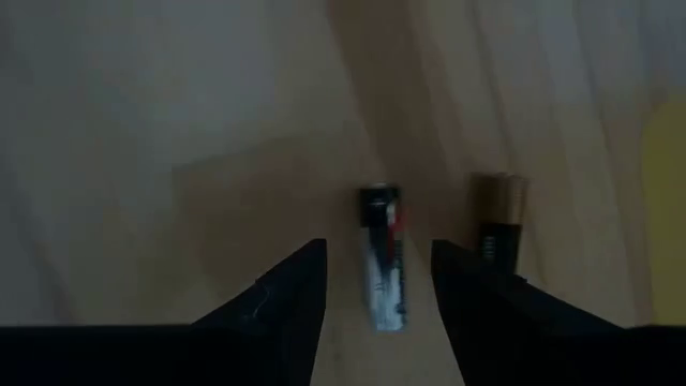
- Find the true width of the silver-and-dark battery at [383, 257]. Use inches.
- Roughly 0.5 in.
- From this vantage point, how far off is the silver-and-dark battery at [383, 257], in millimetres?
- Looks like 119 mm.
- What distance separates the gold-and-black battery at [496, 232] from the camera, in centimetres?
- It's 12.2 cm away.
